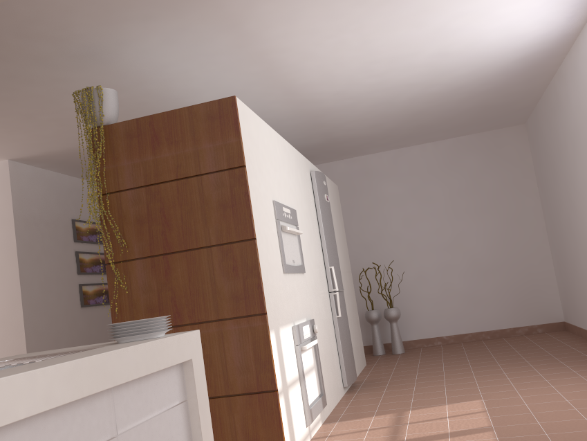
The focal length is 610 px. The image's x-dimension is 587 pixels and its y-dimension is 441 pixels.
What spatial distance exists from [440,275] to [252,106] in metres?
3.62

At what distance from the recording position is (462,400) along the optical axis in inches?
165

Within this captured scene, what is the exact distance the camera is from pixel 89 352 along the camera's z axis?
1.87 meters

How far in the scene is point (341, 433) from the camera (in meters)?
3.77

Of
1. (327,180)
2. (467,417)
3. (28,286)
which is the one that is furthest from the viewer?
(327,180)

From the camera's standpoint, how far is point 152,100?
15.4ft

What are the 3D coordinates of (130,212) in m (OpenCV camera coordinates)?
(-0.93, -0.04, 3.45)

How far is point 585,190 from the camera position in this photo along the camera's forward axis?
5.31 m

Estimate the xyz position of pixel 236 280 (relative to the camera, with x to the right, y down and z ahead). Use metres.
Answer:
(-0.31, 0.32, 3.28)

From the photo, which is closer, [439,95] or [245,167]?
[245,167]

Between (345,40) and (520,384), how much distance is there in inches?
108

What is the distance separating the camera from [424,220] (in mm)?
7718

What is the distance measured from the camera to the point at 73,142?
544 cm

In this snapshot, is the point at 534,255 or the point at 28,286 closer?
the point at 28,286

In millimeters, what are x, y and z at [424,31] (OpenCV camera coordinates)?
(890, -1280, 4188)

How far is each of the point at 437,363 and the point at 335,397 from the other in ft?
5.84

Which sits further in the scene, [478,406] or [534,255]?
[534,255]

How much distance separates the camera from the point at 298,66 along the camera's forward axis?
447cm

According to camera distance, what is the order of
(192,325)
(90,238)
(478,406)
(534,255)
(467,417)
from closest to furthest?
(192,325)
(467,417)
(478,406)
(90,238)
(534,255)

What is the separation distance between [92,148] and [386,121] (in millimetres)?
3669

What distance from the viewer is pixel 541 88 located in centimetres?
609

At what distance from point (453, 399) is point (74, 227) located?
4.30 metres

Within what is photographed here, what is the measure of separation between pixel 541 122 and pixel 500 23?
2668 millimetres
